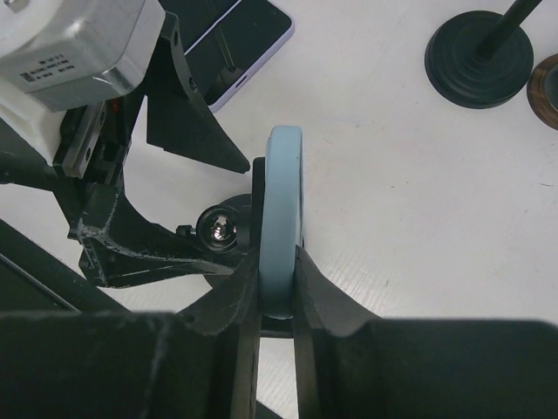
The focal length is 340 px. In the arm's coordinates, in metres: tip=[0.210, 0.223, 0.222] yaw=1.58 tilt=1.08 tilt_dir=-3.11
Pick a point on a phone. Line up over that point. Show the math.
Phone: pixel (253, 30)
Where the gripper would land: (276, 254)
Offset right in the image ≈ -0.038 m
Offset up in the image ≈ 0.272 m
Image right, in the arm's axes = (cos(yaw), sin(yaw)) = (cos(1.58), sin(1.58)) = (-0.009, 1.000)
Image up, in the arm's axes = (-sin(yaw), cos(yaw)) = (-1.000, -0.009)
Move = offset right × image right + offset up × image up = -0.038 × (-0.009, 1.000) + 0.272 × (-1.000, -0.009) = (-0.272, -0.040) m
New position = tip + move = (0.210, 0.223) + (-0.272, -0.040) = (-0.062, 0.183) m
Length of the move = √((-0.272)² + (-0.040)²) = 0.275 m
Lined up already (within 0.02 m)? 0.275 ≥ 0.02, so no
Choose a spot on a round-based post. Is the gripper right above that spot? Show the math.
Round-based post: pixel (479, 52)
Where the gripper would land: (276, 254)
Offset right in the image ≈ 0.208 m
Offset up in the image ≈ 0.227 m
Image right, in the arm's axes = (cos(yaw), sin(yaw)) = (cos(1.58), sin(1.58)) = (-0.009, 1.000)
Image up, in the arm's axes = (-sin(yaw), cos(yaw)) = (-1.000, -0.009)
Move = offset right × image right + offset up × image up = 0.208 × (-0.009, 1.000) + 0.227 × (-1.000, -0.009) = (-0.229, 0.206) m
New position = tip + move = (0.210, 0.223) + (-0.229, 0.206) = (-0.019, 0.429) m
Length of the move = √((-0.229)² + 0.206²) = 0.308 m
Lined up (within 0.02 m)? 0.308 ≥ 0.02, so no
